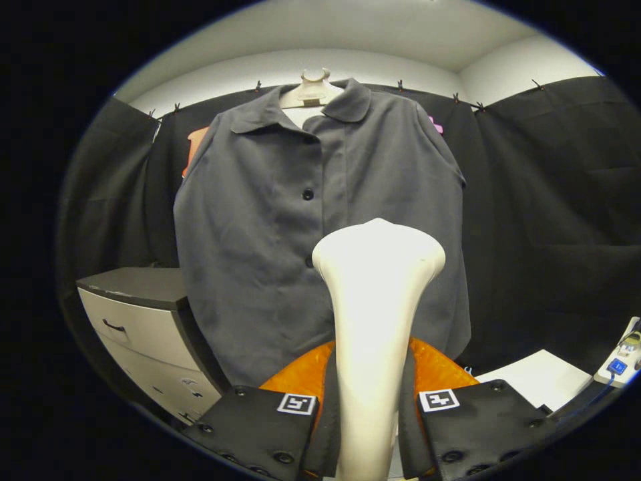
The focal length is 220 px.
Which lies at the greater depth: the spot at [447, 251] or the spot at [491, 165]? the spot at [491, 165]
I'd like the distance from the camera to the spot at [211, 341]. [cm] approx. 27.6 centimeters
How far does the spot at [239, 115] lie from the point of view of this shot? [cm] approx. 31.8 centimeters
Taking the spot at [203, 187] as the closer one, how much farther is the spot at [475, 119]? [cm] approx. 59.1 centimeters
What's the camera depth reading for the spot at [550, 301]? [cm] approx. 54.1 centimeters
